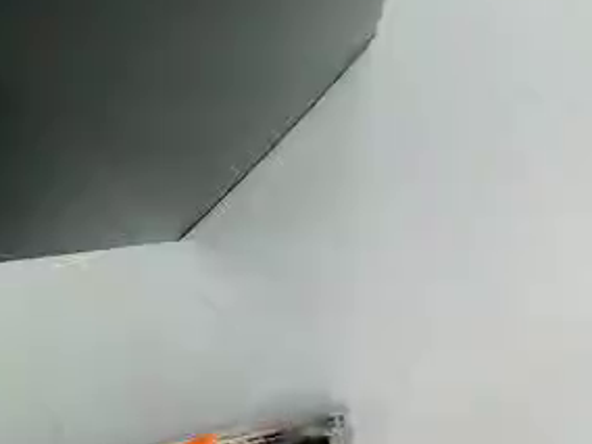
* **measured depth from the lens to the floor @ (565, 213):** 88.3cm.
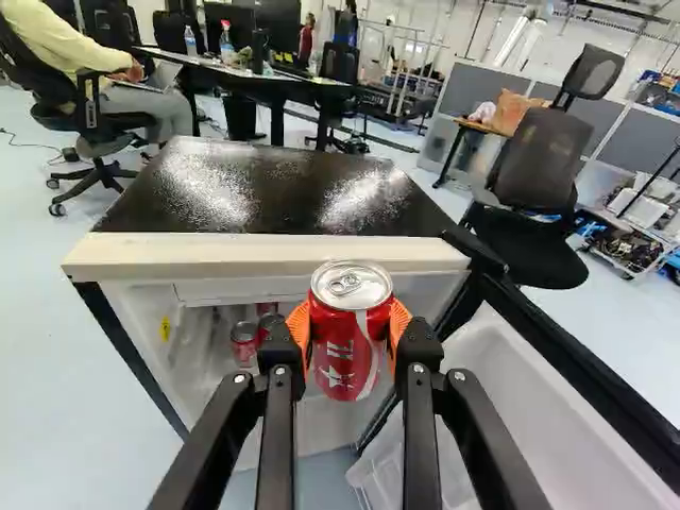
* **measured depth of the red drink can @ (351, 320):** 16.1cm.
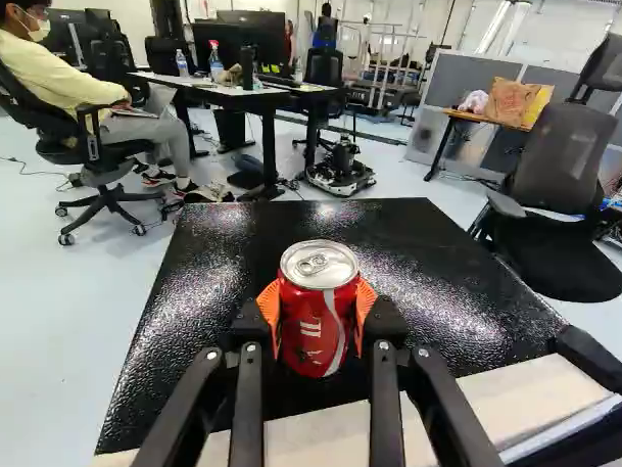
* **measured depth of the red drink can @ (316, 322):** 16.9cm.
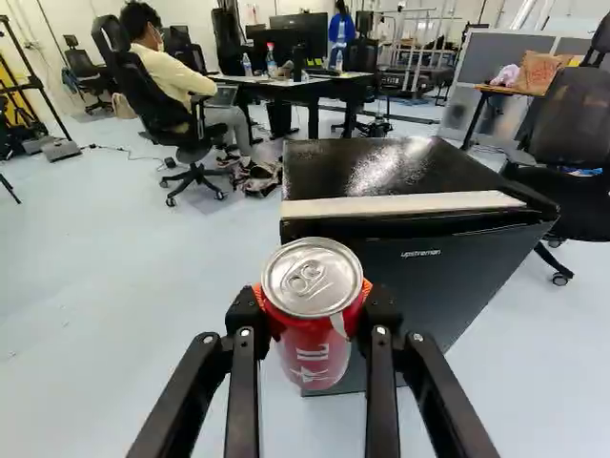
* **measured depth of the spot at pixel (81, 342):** 100.1cm.
